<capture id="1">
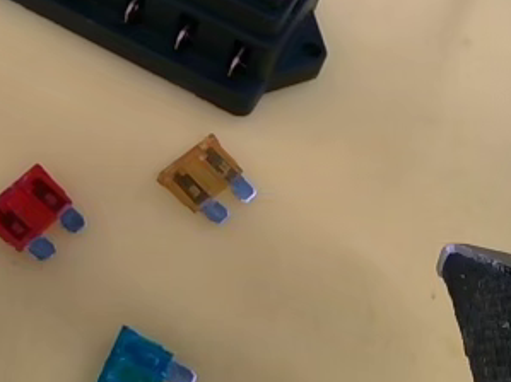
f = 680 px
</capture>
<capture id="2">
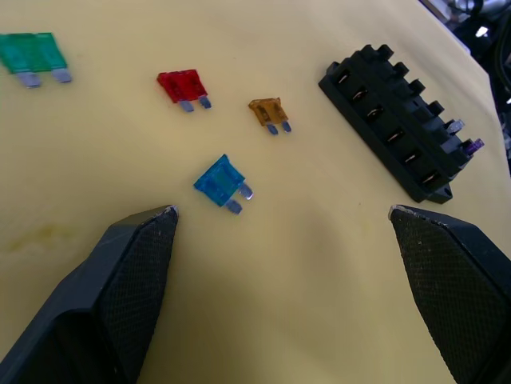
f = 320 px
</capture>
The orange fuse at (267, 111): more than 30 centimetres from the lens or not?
no
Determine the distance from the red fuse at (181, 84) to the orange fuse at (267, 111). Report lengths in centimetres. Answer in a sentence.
Between the red fuse at (181, 84) and the orange fuse at (267, 111), the distance is 4.3 centimetres.
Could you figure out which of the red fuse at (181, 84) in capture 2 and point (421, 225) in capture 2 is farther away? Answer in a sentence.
Of the red fuse at (181, 84) in capture 2 and point (421, 225) in capture 2, the more distant from the viewpoint is the red fuse at (181, 84) in capture 2.
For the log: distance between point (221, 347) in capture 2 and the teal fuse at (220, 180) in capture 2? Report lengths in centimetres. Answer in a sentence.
Taking depth into account, point (221, 347) in capture 2 and the teal fuse at (220, 180) in capture 2 are 5.5 centimetres apart.
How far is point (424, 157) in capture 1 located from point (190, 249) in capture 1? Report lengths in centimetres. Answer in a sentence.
The straight-line distance between point (424, 157) in capture 1 and point (190, 249) in capture 1 is 7.1 centimetres.
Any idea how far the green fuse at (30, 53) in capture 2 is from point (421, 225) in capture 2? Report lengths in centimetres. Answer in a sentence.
Measured point to point, the green fuse at (30, 53) in capture 2 and point (421, 225) in capture 2 are 13.3 centimetres apart.
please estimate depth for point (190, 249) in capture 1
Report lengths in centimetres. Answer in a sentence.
From the lens, point (190, 249) in capture 1 is about 15.7 centimetres away.
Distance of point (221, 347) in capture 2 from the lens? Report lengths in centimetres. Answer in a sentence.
The distance from the camera to point (221, 347) in capture 2 comes out to 8.9 centimetres.
